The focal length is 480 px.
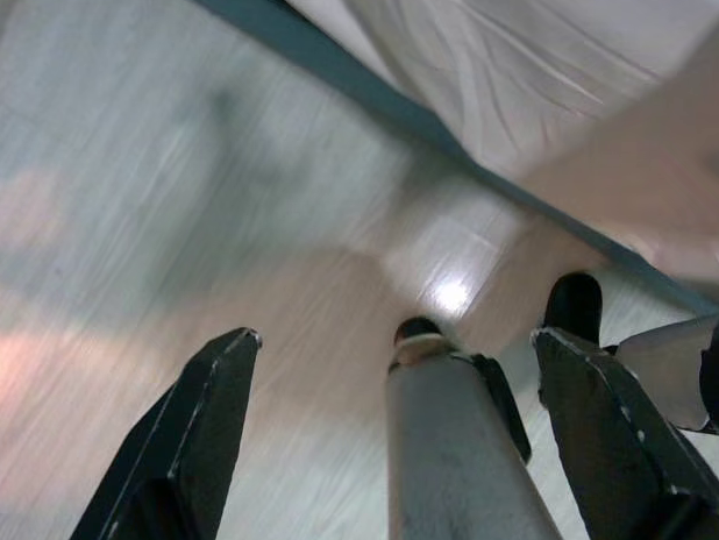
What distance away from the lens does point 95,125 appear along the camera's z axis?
636 mm

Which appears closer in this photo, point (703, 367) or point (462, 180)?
point (703, 367)

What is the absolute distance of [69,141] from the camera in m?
0.636

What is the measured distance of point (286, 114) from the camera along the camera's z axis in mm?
617

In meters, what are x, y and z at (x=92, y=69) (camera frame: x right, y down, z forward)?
(-0.359, -0.270, 0.638)

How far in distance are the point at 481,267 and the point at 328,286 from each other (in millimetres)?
197

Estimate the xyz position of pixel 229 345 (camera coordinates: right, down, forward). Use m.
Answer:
(-0.026, 0.015, 0.096)

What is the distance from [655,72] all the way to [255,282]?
19.61 inches

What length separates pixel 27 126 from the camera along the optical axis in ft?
2.097

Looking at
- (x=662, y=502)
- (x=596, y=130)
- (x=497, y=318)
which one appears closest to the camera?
(x=662, y=502)

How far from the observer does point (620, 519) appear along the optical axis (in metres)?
0.076

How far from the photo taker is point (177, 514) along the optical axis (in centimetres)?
7.1

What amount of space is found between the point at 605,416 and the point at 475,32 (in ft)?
0.797

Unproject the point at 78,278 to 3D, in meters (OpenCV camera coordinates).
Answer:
(-0.369, 0.011, 0.623)

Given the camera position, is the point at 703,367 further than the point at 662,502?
Yes

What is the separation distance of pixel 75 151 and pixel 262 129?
256 mm

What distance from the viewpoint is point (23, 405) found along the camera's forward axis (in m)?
0.632

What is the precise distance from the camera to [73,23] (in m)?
0.640

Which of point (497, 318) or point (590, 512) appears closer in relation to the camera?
point (590, 512)

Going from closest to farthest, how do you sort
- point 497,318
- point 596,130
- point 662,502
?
point 662,502 < point 596,130 < point 497,318

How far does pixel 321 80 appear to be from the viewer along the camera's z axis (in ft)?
2.012

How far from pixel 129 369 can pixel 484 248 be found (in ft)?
1.611

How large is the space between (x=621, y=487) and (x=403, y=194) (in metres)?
0.549
